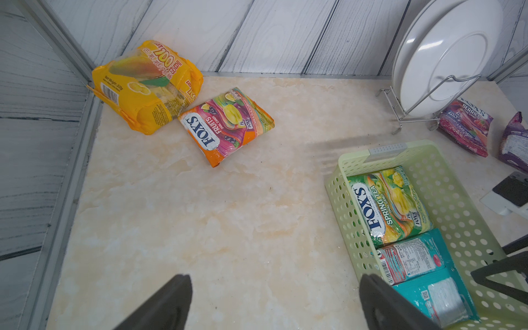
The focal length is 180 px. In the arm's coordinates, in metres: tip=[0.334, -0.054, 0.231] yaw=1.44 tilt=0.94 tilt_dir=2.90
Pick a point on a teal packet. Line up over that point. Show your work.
Teal packet: pixel (411, 258)
Where the gripper would land: (250, 274)
Error right in the image: about 0.258 m
Error up in the image: about 0.022 m
Image right, in the arm's axes = (cos(yaw), sin(yaw)) = (cos(1.44), sin(1.44)) = (0.130, 0.991)
Image up, in the arm's axes = (-sin(yaw), cos(yaw)) = (-0.991, 0.130)
Move = error right * image right + error up * image up = 0.258 * (0.130, 0.991) + 0.022 * (-0.991, 0.130) = (0.012, 0.259) m
Goal = tip + move = (0.334, -0.054) + (0.012, 0.259) = (0.346, 0.205) m
Length of the move = sqrt(0.012^2 + 0.259^2) = 0.259 m
Lined up before the move (within 0.02 m)? 0.259 >= 0.02, so no
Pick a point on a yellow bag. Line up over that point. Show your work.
Yellow bag: pixel (149, 84)
Where the gripper would land: (250, 274)
Error right in the image: about -0.206 m
Error up in the image: about 0.300 m
Image right, in the arm's axes = (cos(yaw), sin(yaw)) = (cos(1.44), sin(1.44)) = (0.130, 0.991)
Image up, in the arm's axes = (-sin(yaw), cos(yaw)) = (-0.991, 0.130)
Move = error right * image right + error up * image up = -0.206 * (0.130, 0.991) + 0.300 * (-0.991, 0.130) = (-0.324, -0.165) m
Goal = tip + move = (0.334, -0.054) + (-0.324, -0.165) = (0.010, -0.219) m
Length of the move = sqrt((-0.324)^2 + (-0.165)^2) = 0.364 m
Lined up before the move (within 0.02 m)? 0.364 >= 0.02, so no
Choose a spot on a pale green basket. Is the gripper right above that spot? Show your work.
Pale green basket: pixel (473, 245)
Where the gripper would land: (250, 274)
Error right in the image: about 0.349 m
Error up in the image: about 0.038 m
Image right, in the arm's axes = (cos(yaw), sin(yaw)) = (cos(1.44), sin(1.44)) = (0.130, 0.991)
Image up, in the arm's axes = (-sin(yaw), cos(yaw)) = (-0.991, 0.130)
Move = error right * image right + error up * image up = 0.349 * (0.130, 0.991) + 0.038 * (-0.991, 0.130) = (0.008, 0.351) m
Goal = tip + move = (0.334, -0.054) + (0.008, 0.351) = (0.342, 0.297) m
Length of the move = sqrt(0.008^2 + 0.351^2) = 0.351 m
Lined up (within 0.02 m)? 0.351 >= 0.02, so no
